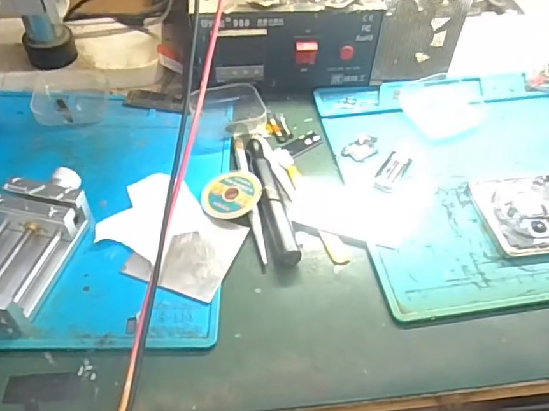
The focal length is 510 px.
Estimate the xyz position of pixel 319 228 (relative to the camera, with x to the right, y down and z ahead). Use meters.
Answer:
(0.033, 0.017, 0.376)

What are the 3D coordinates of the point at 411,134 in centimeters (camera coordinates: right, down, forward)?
(12.0, -6.2, 44.7)

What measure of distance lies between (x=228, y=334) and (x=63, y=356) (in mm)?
100

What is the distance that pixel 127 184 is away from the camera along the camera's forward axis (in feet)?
1.309

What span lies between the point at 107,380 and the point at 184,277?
80mm

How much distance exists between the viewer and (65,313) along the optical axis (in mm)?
325

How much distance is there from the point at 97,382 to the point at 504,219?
0.299 m

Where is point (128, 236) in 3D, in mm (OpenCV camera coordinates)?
(-105, 23, 364)

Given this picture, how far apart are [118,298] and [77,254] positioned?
0.049 metres

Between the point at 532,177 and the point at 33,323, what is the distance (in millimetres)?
378

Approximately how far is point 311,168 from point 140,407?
221 millimetres

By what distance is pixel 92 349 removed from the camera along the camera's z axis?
311mm

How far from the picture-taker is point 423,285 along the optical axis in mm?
344

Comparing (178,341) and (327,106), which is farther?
(327,106)

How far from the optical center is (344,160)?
0.423 meters

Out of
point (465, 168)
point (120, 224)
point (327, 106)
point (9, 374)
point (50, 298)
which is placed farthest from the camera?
point (327, 106)

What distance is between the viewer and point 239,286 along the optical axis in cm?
34.2

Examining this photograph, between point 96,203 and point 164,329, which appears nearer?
point 164,329

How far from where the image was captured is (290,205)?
38.5 centimetres

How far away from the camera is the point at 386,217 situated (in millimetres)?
384

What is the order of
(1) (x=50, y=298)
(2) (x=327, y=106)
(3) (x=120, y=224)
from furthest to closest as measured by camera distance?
(2) (x=327, y=106) > (3) (x=120, y=224) > (1) (x=50, y=298)

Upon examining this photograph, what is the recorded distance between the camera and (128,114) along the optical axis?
0.455 m

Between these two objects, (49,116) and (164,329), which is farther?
(49,116)
